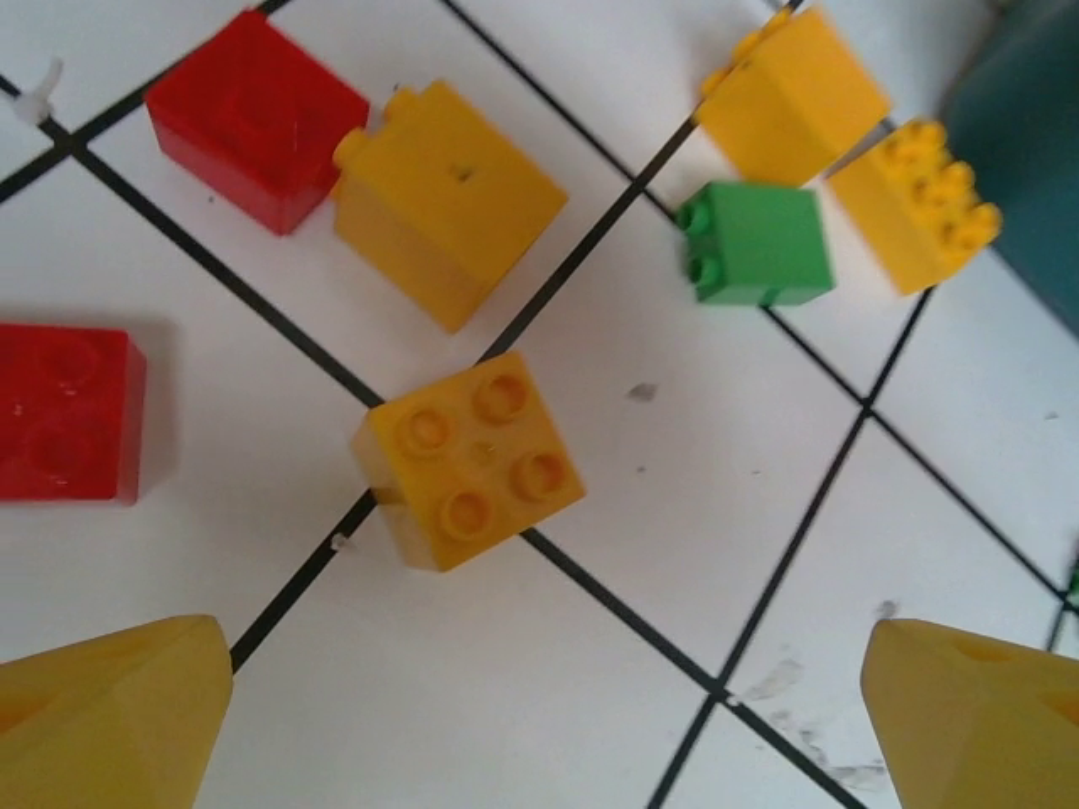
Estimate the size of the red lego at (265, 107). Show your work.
Actual span ≈ 3.6 cm
Opposite edges: (205, 182), (309, 55)
Span in the image = sqrt((309 - 205)^2 + (182 - 55)^2) = 164 px
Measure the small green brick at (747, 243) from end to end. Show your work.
Actual span ≈ 4.0 cm
Opposite edges: (688, 243), (823, 243)
Span in the image = 823 - 688 = 135 px
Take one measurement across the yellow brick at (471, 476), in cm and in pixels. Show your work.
Actual span ≈ 3.0 cm
Opposite edges: (430, 386), (500, 539)
Span in the image = sqrt((500 - 430)^2 + (539 - 386)^2) = 168 px
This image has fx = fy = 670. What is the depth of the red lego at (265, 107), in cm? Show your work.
Depth = focal length * actual span / span in the image = 670 * 3.6 / 164 = 14.7 cm
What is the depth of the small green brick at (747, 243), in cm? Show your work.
Depth = focal length * actual span / span in the image = 670 * 4.0 / 135 = 19.9 cm
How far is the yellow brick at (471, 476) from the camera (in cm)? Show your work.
Depth = focal length * actual span / span in the image = 670 * 3.0 / 168 = 12.0 cm
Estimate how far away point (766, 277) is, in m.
0.18
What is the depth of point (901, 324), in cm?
22.1
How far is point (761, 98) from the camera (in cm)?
18.7
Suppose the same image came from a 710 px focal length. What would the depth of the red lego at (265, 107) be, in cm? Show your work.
Depth = focal length * actual span / span in the image = 710 * 3.6 / 164 = 15.6 cm
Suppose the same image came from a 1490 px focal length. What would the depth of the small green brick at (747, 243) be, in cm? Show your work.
Depth = focal length * actual span / span in the image = 1490 * 4.0 / 135 = 44.1 cm
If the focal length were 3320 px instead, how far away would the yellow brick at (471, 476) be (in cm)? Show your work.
Depth = focal length * actual span / span in the image = 3320 * 3.0 / 168 = 59.3 cm
